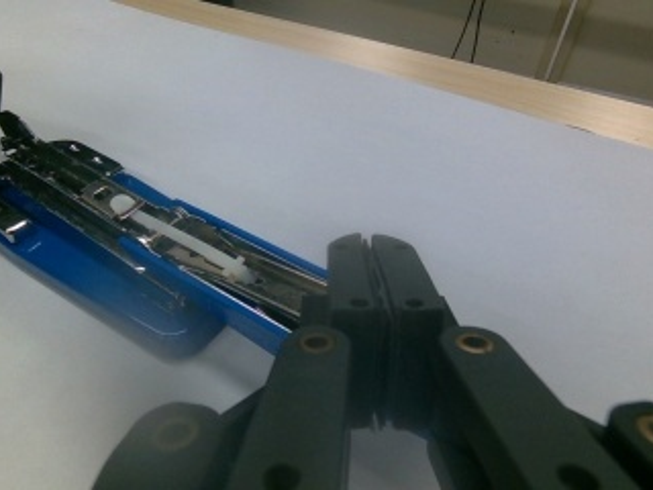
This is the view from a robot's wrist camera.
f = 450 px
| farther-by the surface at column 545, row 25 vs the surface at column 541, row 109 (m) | 0.85 |
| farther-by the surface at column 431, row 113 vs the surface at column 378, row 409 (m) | 0.18 |
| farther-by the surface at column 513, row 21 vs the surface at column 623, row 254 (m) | 0.99 |
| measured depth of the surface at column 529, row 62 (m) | 1.22 |
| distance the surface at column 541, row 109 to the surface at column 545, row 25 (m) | 1.06 |
